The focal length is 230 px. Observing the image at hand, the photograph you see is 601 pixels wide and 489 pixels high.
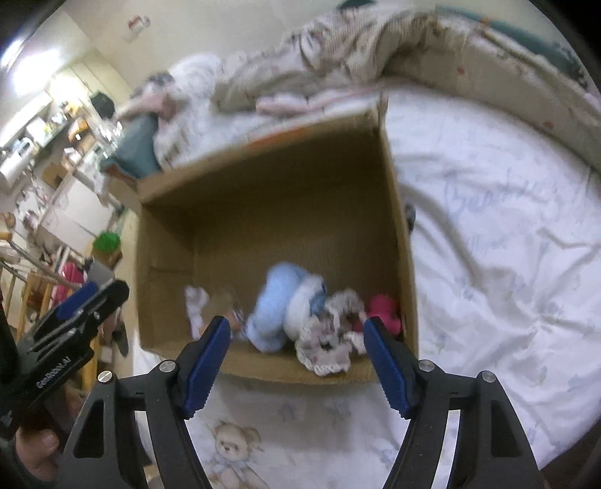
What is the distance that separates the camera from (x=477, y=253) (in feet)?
0.668

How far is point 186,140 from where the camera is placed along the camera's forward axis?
652 mm

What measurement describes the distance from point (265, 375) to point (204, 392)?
0.097 metres

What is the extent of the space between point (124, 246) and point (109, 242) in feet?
0.640

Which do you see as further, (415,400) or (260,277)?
(260,277)

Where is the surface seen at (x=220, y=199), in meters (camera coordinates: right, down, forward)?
(-0.096, -0.075, 0.265)

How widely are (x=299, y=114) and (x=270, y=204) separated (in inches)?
15.75

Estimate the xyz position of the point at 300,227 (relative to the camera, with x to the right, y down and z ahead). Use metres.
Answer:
(0.002, -0.039, 0.267)

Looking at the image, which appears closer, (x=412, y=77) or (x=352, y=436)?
(x=352, y=436)

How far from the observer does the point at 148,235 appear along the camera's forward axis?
247 millimetres

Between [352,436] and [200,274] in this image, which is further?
[200,274]

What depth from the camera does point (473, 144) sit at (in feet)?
0.875

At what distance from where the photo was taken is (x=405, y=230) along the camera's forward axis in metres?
0.134

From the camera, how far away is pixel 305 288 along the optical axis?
0.199 meters

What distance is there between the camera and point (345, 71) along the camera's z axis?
1.484 feet

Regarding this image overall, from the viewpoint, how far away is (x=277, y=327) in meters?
0.190

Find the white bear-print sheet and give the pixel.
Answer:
(507, 225)

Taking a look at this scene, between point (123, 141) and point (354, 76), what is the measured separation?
0.638 metres
